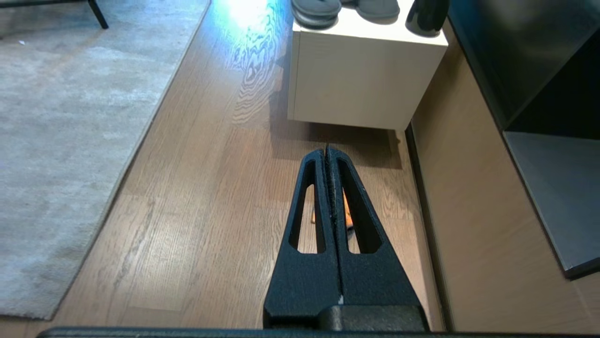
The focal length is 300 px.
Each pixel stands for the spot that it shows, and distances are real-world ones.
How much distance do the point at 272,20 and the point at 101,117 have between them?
0.919 meters

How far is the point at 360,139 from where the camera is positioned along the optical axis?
3.568ft

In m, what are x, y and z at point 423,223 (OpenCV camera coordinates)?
(0.370, 0.174, 0.900)

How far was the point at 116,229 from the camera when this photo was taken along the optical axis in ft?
2.665

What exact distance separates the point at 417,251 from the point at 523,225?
36.1cm

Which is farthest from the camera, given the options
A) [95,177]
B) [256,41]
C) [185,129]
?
[256,41]

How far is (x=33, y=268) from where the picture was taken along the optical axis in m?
0.720

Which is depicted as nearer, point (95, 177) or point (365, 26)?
point (365, 26)

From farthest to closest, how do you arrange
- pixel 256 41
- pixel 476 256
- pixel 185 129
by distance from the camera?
1. pixel 256 41
2. pixel 185 129
3. pixel 476 256

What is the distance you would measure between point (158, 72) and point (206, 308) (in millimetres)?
933

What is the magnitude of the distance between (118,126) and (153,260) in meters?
0.512

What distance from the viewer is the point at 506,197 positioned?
565mm

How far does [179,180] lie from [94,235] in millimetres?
260

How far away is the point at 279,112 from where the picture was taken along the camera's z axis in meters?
1.134

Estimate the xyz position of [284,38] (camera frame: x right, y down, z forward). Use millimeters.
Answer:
(-71, -605, 1434)

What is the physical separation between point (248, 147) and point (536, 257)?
801 millimetres

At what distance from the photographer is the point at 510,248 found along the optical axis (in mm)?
541

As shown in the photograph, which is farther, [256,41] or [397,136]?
[256,41]

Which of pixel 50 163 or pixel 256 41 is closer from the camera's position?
pixel 50 163

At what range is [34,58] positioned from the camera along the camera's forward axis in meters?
1.188

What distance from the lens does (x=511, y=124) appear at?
593mm

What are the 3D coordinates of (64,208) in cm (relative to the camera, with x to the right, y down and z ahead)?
(-65.0, 12.0, 82.6)

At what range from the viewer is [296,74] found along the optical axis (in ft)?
2.703
